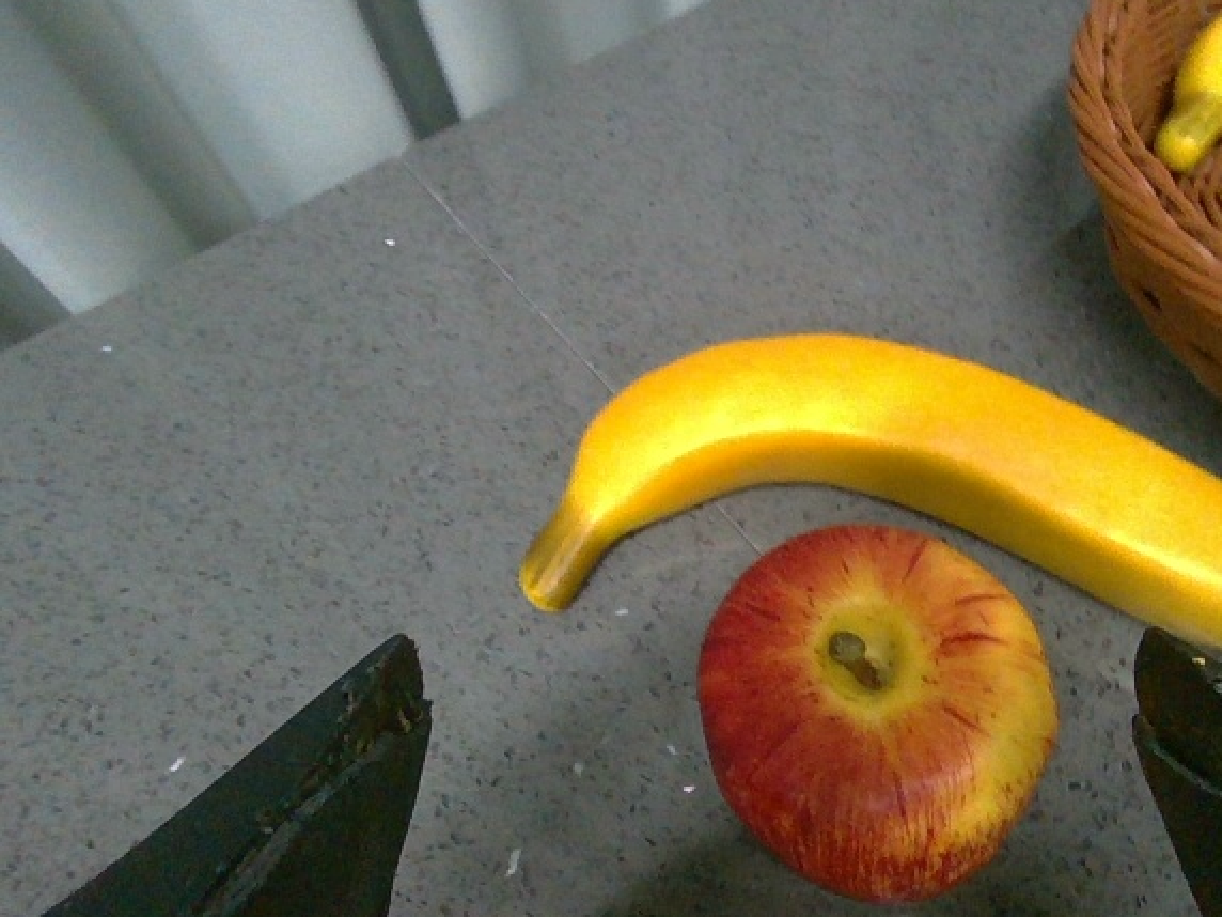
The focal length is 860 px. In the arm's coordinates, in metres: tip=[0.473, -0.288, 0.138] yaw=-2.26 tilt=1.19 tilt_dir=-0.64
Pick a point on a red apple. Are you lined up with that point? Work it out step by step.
Red apple: pixel (876, 706)
Spot straight below the gripper: (768, 789)
Offset right in the picture: about 0.019 m
Offset up in the picture: about 0.013 m
Picture right, in the arm's axes = (cos(yaw), sin(yaw)) = (cos(-2.26), sin(-2.26)) = (-0.636, -0.772)
Picture up, in the arm's axes = (-sin(yaw), cos(yaw)) = (0.772, -0.636)
Move = offset right * picture right + offset up * picture up = 0.019 * (-0.636, -0.772) + 0.013 * (0.772, -0.636) = (-0.002, -0.023) m
New position = tip + move = (0.473, -0.288) + (-0.002, -0.023) = (0.471, -0.311) m
Length of the move = sqrt((-0.002)^2 + (-0.023)^2) = 0.023 m
Lined up (within 0.02 m)? 0.023 >= 0.02, so no
